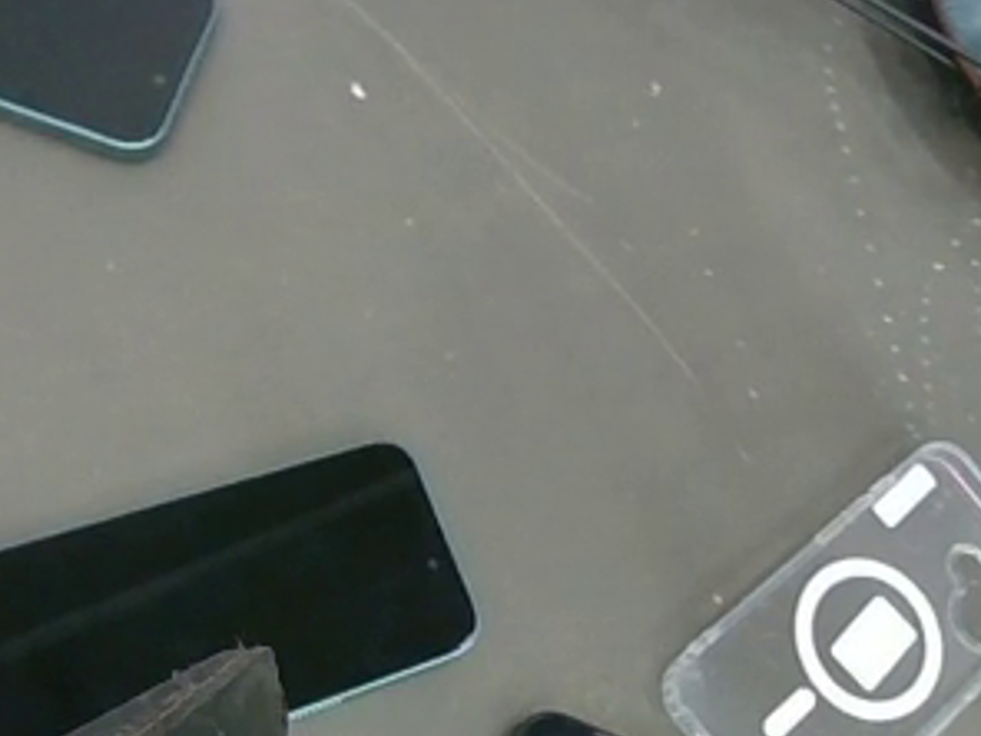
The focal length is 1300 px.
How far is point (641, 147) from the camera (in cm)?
47.6
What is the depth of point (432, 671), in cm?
38.4
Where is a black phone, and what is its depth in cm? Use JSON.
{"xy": [313, 561], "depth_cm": 37.6}
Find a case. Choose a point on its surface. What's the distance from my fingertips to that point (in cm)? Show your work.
Where the fingertips would meet: at (644, 680), depth ≈ 14.9 cm
Case: at (836, 674), depth ≈ 43.2 cm
Ahead = object depth − fingertip depth = 43.2 − 14.9 = 28.3 cm
Right of the fingertips ≈ 6.6 cm
Down from the fingertips ≈ 3.5 cm
Total distance = √(ahead² + right² + down²) = √(28.3² + 6.6² + 3.5²) = 29.3 cm
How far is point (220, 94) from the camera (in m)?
0.422
